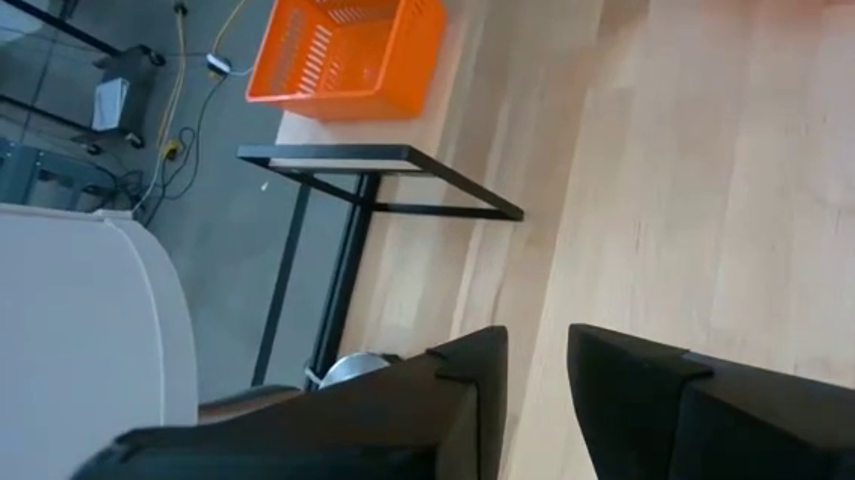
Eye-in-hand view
### Depth to the orange basket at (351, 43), please.
[A] 281 millimeters [B] 639 millimeters [C] 424 millimeters
C

### Is the orange basket positioned to the left or right of the gripper in this frame?
[A] right [B] left
B

